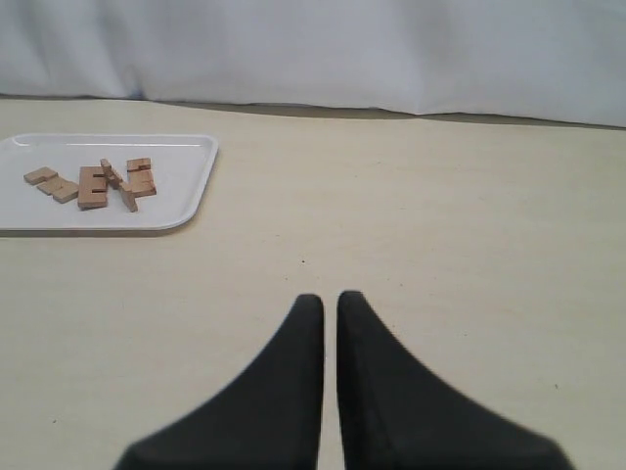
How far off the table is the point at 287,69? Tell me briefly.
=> Its height is 6.3 cm.
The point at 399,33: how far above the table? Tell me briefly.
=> It's 11.6 cm up.
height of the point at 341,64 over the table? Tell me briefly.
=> Its height is 7.3 cm.
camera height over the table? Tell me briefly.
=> The camera is at 27.0 cm.
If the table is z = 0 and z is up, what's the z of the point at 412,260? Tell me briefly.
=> It's 0.0 cm up.
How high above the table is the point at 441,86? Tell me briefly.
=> It's 5.2 cm up.
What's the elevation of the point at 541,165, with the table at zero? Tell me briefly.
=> It's 0.0 cm up.
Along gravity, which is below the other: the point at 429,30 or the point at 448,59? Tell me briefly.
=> The point at 448,59 is lower.
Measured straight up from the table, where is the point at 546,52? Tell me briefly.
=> It's 10.4 cm up.
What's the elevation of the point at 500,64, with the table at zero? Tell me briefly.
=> Its height is 8.6 cm.
